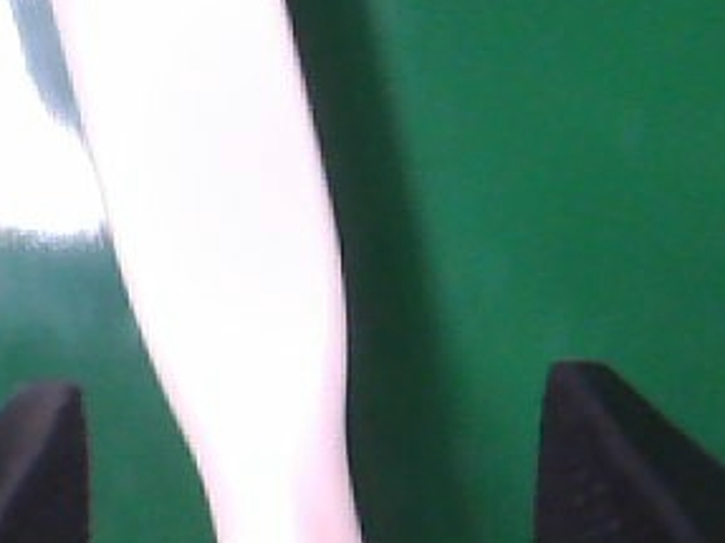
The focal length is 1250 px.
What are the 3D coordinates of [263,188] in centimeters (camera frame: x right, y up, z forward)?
(-1.7, 1.5, 21.9)

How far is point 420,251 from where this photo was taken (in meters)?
0.27

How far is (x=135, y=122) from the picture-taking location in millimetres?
219

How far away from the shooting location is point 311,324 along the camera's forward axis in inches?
8.64

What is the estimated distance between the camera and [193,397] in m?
0.22

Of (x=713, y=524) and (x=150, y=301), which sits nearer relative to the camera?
(x=713, y=524)

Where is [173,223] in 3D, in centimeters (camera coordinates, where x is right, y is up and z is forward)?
(-3.3, 0.8, 21.9)

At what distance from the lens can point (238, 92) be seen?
8.60 inches

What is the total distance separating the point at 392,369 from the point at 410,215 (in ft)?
0.11

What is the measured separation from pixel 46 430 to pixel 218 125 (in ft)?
0.40

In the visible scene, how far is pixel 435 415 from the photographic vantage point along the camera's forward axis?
27.5 cm

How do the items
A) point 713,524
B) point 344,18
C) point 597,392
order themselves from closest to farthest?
1. point 713,524
2. point 597,392
3. point 344,18

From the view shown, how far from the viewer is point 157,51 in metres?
0.22

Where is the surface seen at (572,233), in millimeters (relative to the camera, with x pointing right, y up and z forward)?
(45, 8, 273)

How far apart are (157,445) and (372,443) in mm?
47

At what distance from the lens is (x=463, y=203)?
0.27 meters

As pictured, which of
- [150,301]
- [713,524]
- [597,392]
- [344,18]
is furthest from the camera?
[344,18]

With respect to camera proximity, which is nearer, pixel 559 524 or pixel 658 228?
pixel 559 524

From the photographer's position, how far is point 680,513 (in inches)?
3.61

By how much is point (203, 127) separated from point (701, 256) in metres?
0.12
